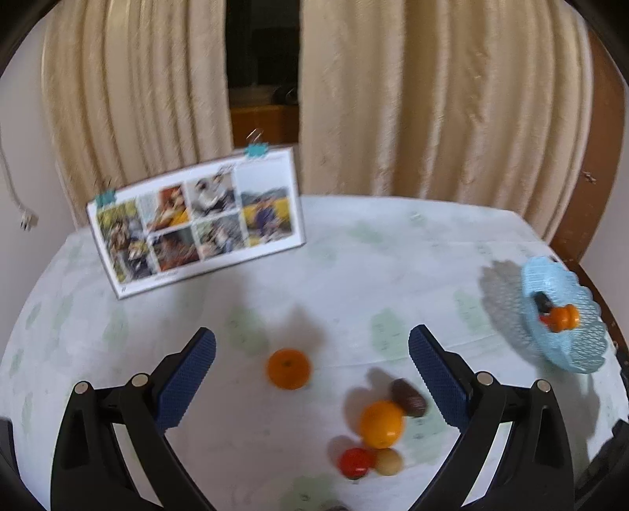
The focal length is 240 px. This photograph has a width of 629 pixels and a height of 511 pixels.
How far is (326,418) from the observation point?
178 millimetres

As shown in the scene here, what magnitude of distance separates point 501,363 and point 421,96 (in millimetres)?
604

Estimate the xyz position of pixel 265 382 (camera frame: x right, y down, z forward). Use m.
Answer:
(-0.044, 0.115, 0.203)

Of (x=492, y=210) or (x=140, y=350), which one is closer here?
(x=140, y=350)

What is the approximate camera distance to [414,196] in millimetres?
630

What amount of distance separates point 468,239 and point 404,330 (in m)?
0.26

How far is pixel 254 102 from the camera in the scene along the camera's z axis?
23.32 inches

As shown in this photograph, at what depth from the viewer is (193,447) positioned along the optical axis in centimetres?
14.5

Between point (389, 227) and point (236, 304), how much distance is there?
27.6cm

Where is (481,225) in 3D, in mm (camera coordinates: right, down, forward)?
(362, -73, 422)

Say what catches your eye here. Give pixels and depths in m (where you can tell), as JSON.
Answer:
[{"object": "worktop", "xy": [354, 252], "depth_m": 0.350}, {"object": "dark brown fruit", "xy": [409, 397], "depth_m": 0.161}, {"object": "red tomato", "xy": [355, 463], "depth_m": 0.130}, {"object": "blue lace basket", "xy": [570, 350]}, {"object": "small tan fruit", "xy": [389, 462]}]

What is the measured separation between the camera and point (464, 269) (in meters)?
0.32

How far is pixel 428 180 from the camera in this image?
588 mm

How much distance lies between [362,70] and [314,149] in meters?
0.25

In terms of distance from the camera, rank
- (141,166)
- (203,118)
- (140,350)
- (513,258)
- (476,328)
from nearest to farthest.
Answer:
(140,350) → (476,328) → (513,258) → (203,118) → (141,166)

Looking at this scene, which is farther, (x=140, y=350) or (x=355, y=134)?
(x=355, y=134)

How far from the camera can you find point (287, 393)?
0.20 meters

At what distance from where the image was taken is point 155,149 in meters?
0.45
